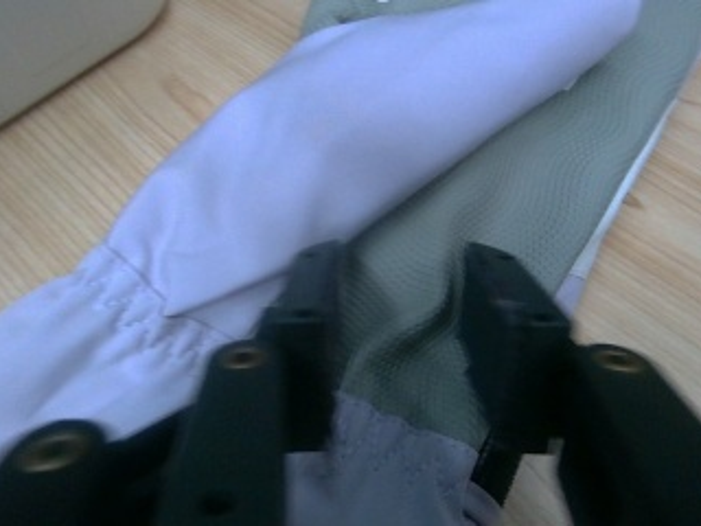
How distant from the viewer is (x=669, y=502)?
0.046m

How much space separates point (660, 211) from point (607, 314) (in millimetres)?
38

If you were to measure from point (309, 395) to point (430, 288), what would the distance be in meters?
0.037

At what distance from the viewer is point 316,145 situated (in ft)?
0.323

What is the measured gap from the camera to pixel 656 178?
13.9 cm

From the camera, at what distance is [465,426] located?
0.298 feet

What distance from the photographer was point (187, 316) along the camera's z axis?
8.9 centimetres

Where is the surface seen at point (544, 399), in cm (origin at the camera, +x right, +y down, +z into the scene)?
(3.1, 2.2, 7.6)

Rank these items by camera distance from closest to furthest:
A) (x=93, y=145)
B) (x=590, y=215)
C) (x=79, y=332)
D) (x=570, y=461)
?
(x=570, y=461) → (x=79, y=332) → (x=590, y=215) → (x=93, y=145)

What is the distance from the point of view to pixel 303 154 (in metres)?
0.097

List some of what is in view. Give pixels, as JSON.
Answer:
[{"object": "grey mesh", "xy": [504, 187]}]

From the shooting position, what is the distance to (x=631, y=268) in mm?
126

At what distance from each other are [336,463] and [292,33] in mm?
142

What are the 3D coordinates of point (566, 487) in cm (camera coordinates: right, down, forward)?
(3.3, 3.4, 7.1)

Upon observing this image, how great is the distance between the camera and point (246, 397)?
0.062 m

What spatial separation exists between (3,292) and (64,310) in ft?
0.162

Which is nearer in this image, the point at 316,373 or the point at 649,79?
the point at 316,373
